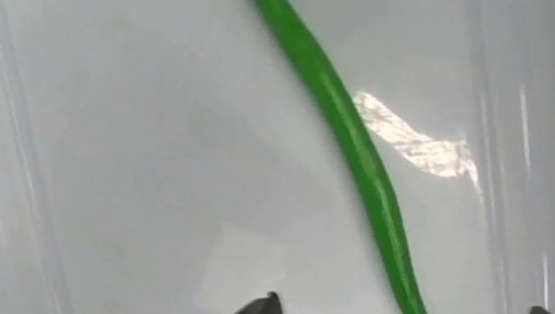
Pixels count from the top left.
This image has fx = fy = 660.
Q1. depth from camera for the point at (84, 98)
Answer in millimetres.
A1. Somewhere near 296 millimetres.

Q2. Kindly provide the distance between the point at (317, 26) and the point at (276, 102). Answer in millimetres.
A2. It comes to 37 millimetres.

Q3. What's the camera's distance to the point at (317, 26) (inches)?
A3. The depth is 11.4 inches.

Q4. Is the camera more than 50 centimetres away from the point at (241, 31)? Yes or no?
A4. No.

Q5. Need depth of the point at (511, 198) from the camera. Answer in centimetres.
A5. Its depth is about 29.0 centimetres.

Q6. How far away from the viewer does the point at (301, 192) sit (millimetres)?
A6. Maybe 294 millimetres.

